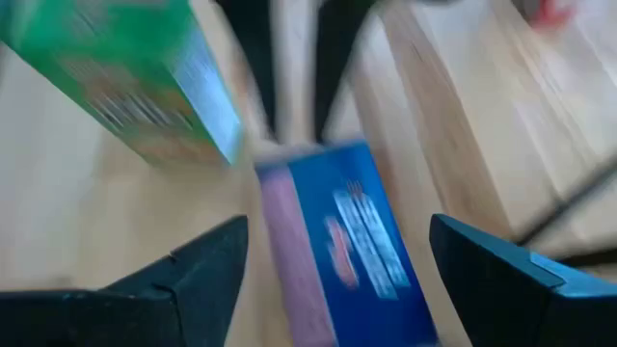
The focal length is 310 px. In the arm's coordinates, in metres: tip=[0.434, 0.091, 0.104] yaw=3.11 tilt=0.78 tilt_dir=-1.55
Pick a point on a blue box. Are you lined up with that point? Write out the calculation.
Blue box: pixel (357, 240)
Spot straight below the gripper: (343, 227)
Error right in the picture ~ 0.003 m
Error up in the picture ~ -0.006 m
Picture right, in the arm's axes = (cos(yaw), sin(yaw)) = (cos(3.11), sin(3.11)) = (-1.000, 0.032)
Picture up, in the arm's axes = (-sin(yaw), cos(yaw)) = (-0.032, -1.000)
Move = error right * picture right + error up * picture up = 0.003 * (-1.000, 0.032) + (-0.006) * (-0.032, -1.000) = (-0.003, 0.006) m
Target = tip + move = (0.434, 0.091) + (-0.003, 0.006) = (0.431, 0.097) m
Length of the move = sqrt((-0.003)**2 + 0.006**2) = 0.007 m
Lined up (within 0.02 m)? 0.007 < 0.02, so yes
